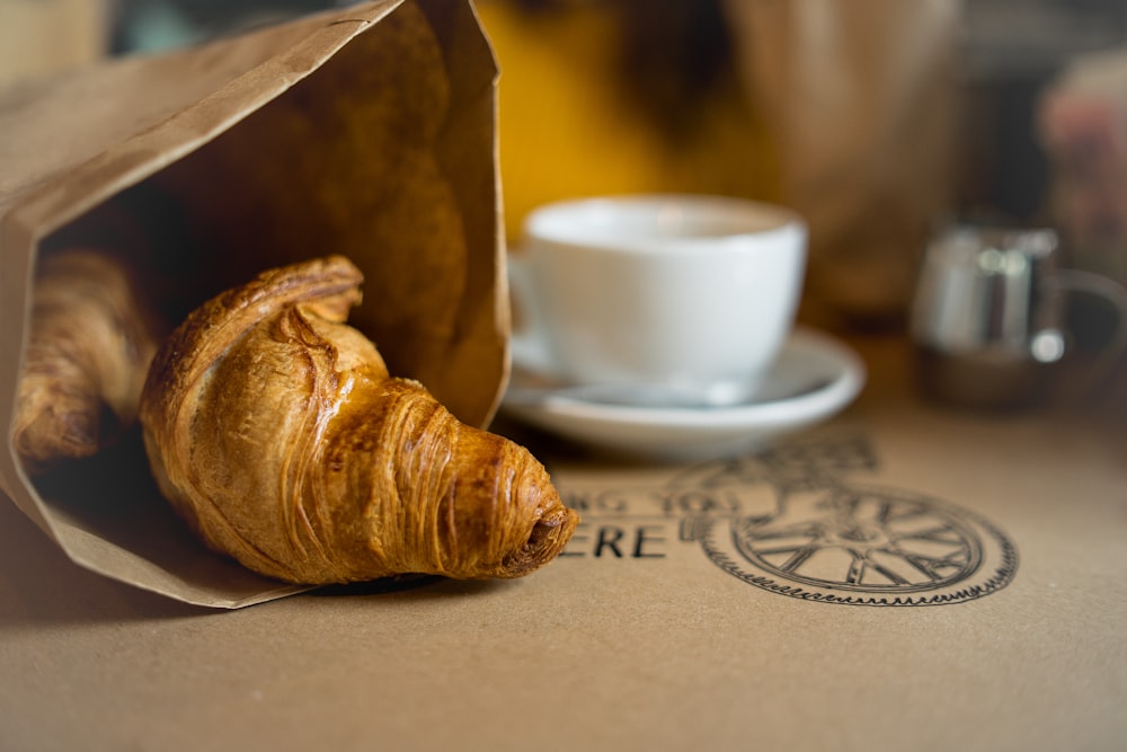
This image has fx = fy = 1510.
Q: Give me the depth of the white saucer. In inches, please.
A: 20.8 inches
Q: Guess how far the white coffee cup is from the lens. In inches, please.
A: 21.9 inches
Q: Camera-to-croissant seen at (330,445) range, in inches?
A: 17.1 inches
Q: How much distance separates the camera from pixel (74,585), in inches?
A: 18.0 inches
